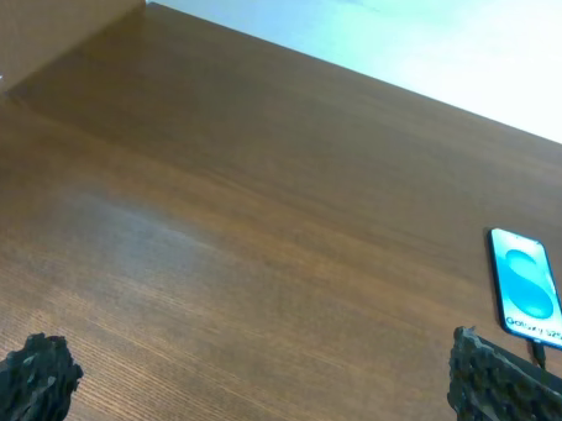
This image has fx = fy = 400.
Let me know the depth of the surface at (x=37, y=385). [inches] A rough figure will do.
3 inches
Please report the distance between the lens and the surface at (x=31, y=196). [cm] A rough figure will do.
44 centimeters
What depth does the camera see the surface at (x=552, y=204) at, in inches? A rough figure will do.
25 inches
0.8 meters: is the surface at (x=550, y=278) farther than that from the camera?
no
